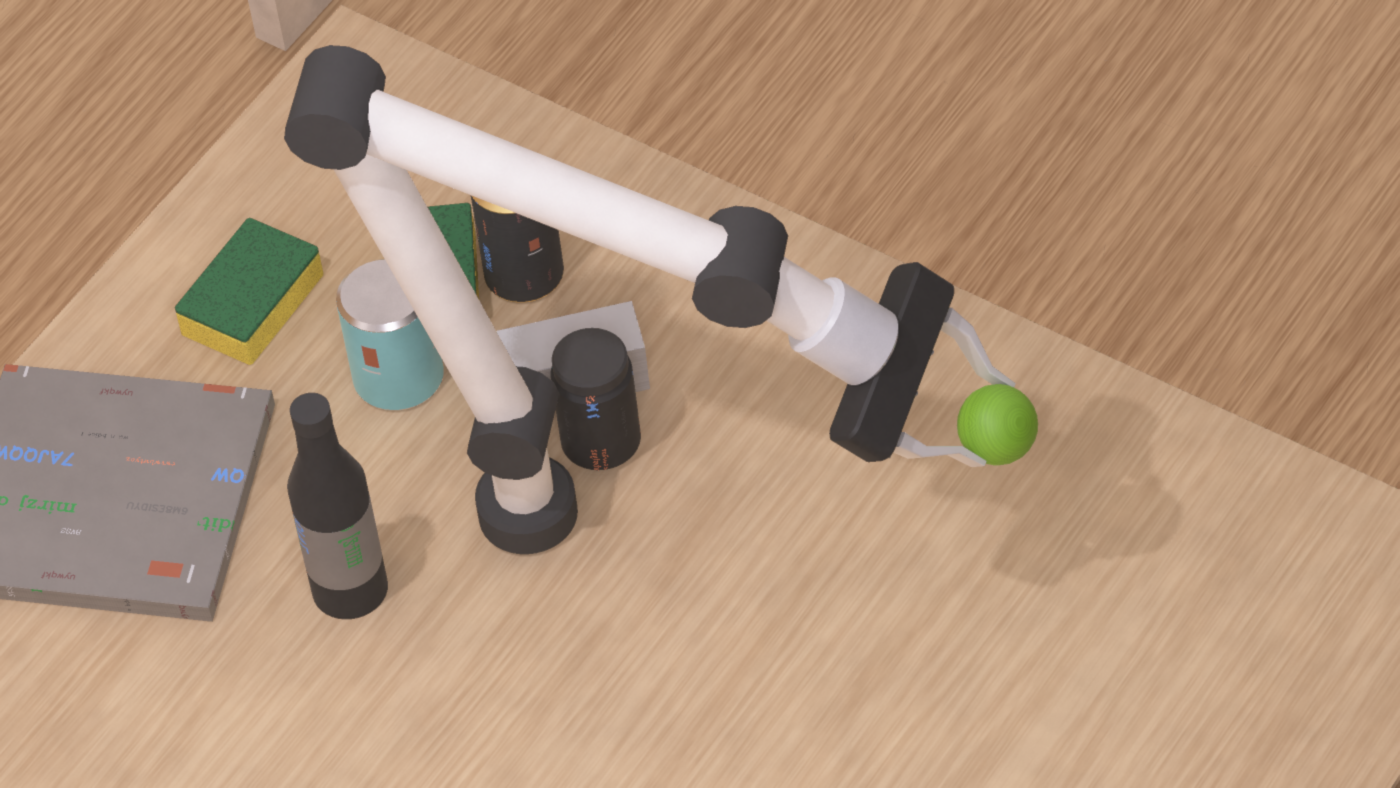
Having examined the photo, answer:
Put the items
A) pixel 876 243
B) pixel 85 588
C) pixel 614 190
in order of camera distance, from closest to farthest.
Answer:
pixel 614 190, pixel 85 588, pixel 876 243

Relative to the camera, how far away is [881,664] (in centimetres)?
338.3

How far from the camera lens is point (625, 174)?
3.701 m

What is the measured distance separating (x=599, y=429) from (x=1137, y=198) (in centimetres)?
137.4

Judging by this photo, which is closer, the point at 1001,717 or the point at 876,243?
the point at 1001,717

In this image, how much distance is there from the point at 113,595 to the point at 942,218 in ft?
4.881

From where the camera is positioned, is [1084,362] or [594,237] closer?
[594,237]

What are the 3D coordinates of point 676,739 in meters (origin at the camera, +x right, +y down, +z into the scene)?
(-0.018, 0.261, 3.354)

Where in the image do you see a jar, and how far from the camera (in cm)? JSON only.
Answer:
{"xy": [595, 399], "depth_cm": 343.8}

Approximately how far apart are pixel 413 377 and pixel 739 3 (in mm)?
1469

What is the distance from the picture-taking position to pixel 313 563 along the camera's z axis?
339.3 cm

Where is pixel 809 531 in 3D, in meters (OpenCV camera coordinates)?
(0.086, 0.107, 3.464)

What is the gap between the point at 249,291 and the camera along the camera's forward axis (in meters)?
3.603

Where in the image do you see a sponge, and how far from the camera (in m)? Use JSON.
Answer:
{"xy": [249, 291], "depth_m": 3.603}

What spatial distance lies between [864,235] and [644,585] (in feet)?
4.307

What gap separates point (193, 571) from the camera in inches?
136.01

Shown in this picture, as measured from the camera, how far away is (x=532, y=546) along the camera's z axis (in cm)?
345.6

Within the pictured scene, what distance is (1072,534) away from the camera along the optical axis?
3.446 metres

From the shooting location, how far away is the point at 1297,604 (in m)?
3.391
